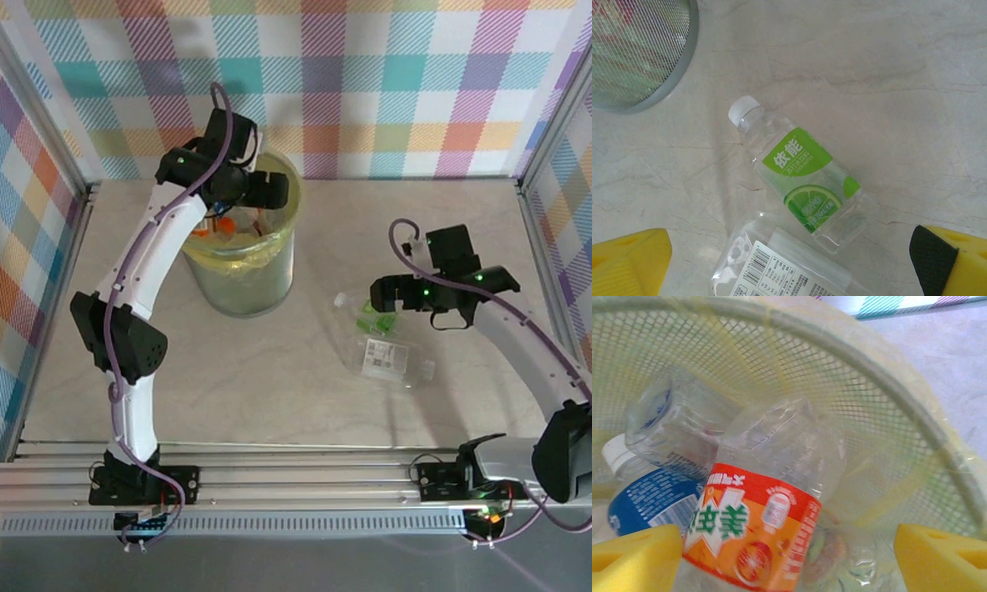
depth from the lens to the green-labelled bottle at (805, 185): 19.2 cm.
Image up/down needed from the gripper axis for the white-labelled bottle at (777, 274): Down.
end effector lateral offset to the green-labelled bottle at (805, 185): Right by 1.3 cm.
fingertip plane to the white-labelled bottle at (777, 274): 6.4 cm.
